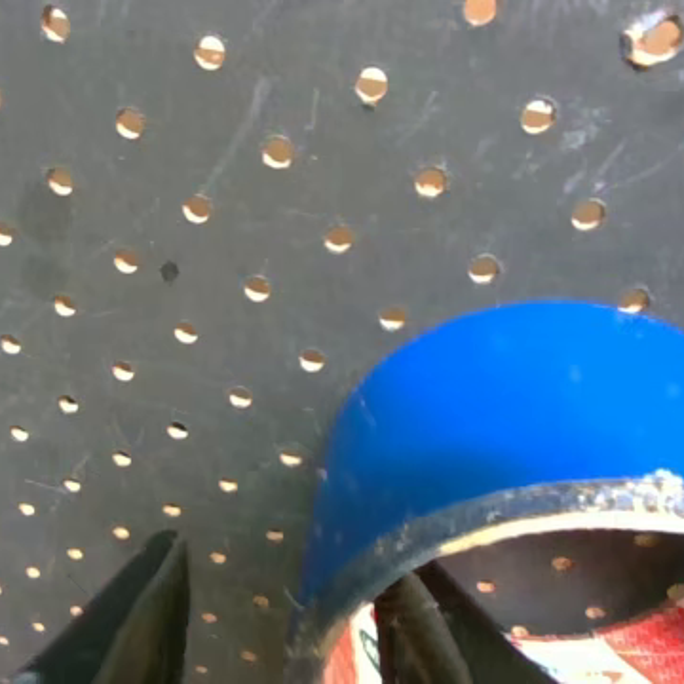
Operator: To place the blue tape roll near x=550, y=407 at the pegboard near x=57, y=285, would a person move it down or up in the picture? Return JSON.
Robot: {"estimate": "up"}
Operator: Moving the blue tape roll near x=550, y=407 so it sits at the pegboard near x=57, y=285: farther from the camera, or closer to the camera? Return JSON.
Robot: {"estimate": "farther"}
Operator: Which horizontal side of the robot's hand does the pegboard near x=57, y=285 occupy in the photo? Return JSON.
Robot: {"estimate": "left"}
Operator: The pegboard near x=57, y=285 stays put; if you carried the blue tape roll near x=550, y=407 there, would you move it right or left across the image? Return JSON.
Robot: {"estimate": "left"}
